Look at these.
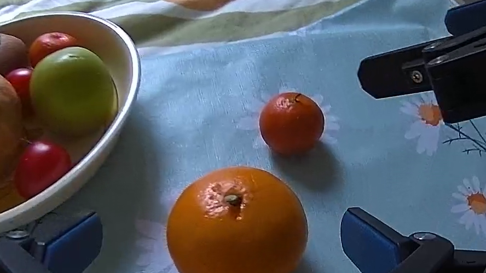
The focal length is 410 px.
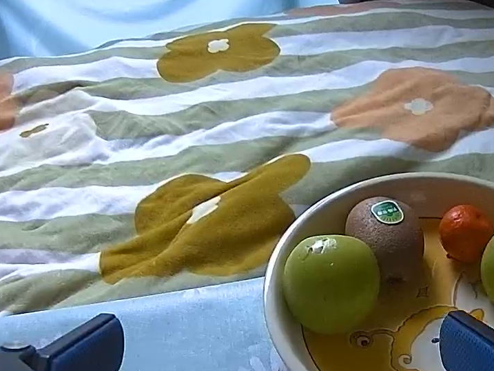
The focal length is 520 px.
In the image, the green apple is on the right.
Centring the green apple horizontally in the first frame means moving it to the right.
